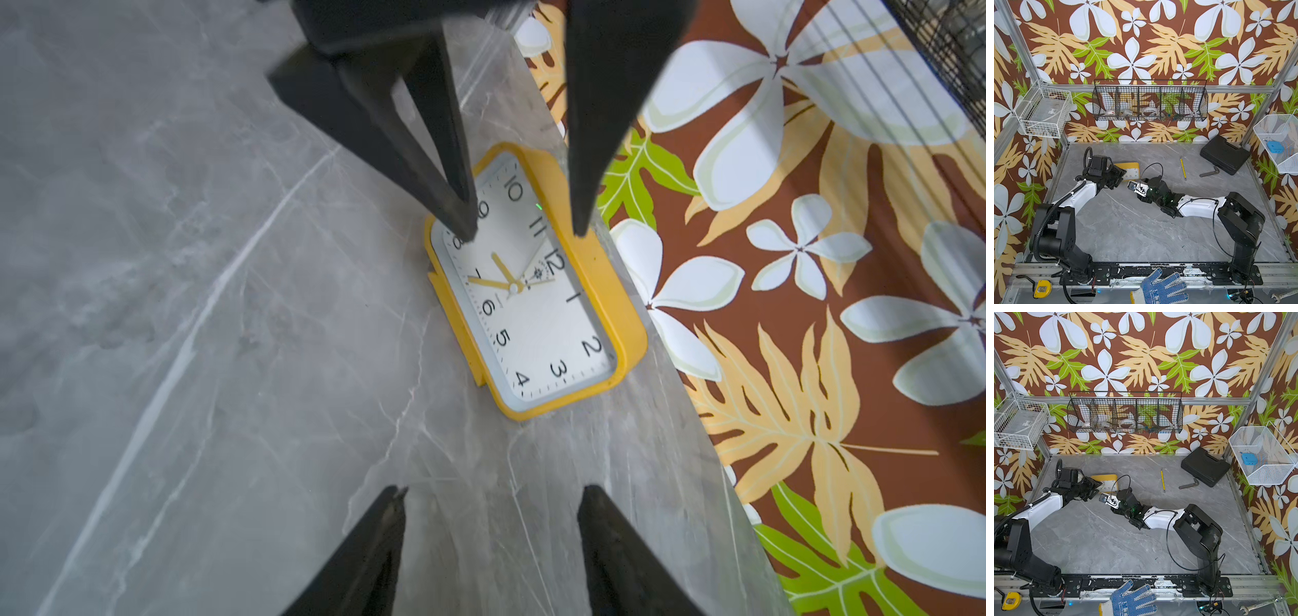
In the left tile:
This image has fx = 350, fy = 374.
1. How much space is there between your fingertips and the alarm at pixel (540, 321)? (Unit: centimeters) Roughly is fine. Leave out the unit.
12
